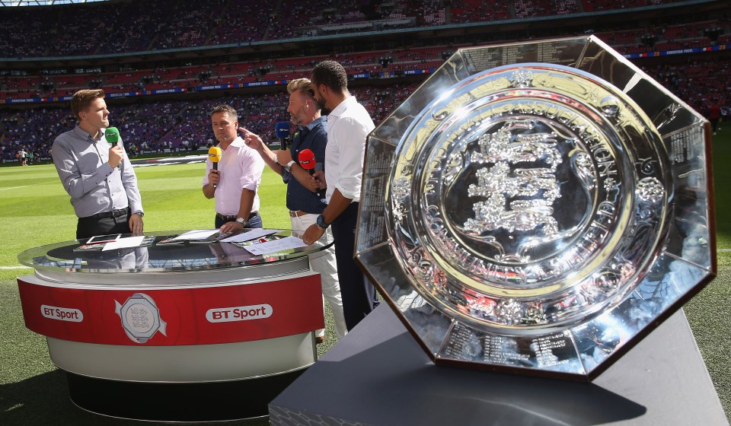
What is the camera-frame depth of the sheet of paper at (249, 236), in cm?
287.9
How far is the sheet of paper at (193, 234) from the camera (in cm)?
301.8
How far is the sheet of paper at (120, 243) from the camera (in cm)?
287.1
